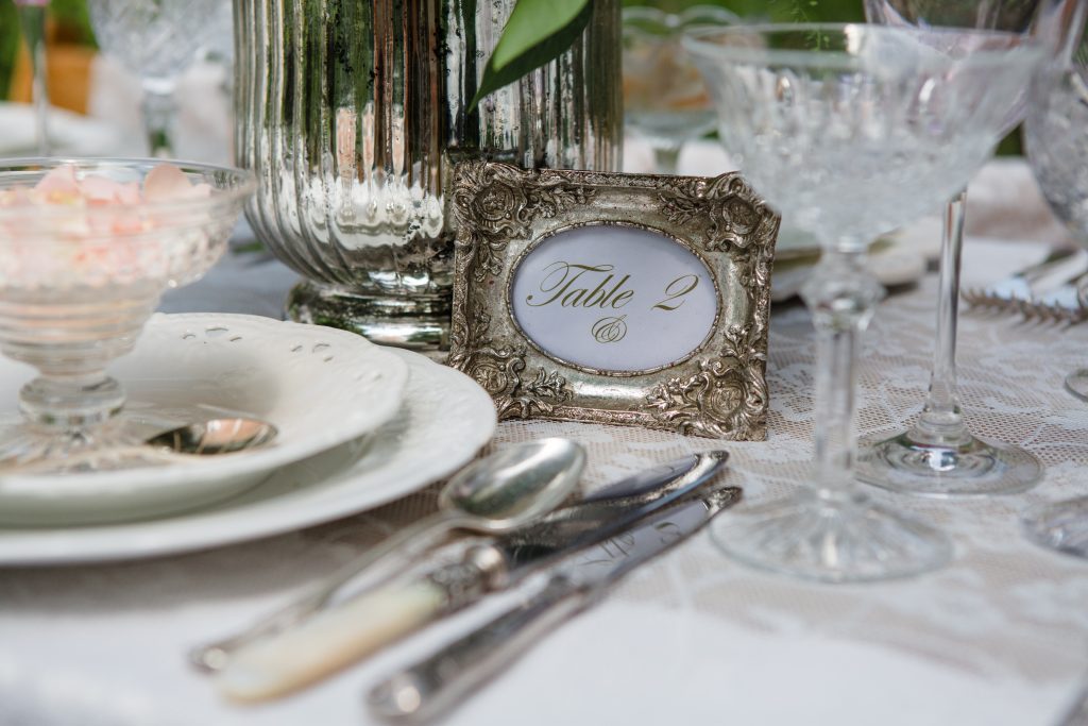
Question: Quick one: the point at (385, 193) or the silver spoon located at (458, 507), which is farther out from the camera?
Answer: the point at (385, 193)

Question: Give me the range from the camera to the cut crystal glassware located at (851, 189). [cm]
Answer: roughly 44.7 cm

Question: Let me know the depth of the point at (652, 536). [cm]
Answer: roughly 46.8 cm

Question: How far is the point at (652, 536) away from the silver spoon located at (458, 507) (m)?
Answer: roughly 0.053 m

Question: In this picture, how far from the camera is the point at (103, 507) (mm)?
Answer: roughly 453 mm

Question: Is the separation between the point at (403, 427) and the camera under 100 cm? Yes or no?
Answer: yes

